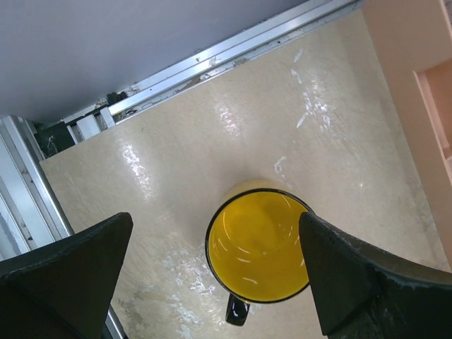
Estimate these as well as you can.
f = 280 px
How far past the fingertips, in the pointing direction, is the yellow mug? 5.2 cm
For the next grasp on the yellow mug, shift left or shift right? right
